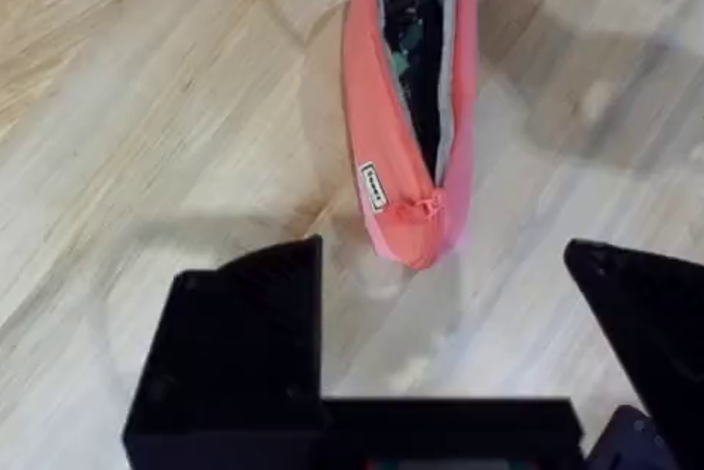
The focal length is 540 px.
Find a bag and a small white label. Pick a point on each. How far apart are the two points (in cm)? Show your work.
Bag: pixel (411, 49), depth ≈ 42.2 cm
Small white label: pixel (368, 172), depth ≈ 39.7 cm
Gap across the image ≈ 10.4 cm
Depth gap = 42.2 − 39.7 = 2.5 cm
Distance = √(gap across the image² + depth gap²) = √(10.4² + 2.5²) = 10.7 cm
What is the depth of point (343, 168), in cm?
43.6
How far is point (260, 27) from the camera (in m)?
0.44
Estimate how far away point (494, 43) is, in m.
0.46
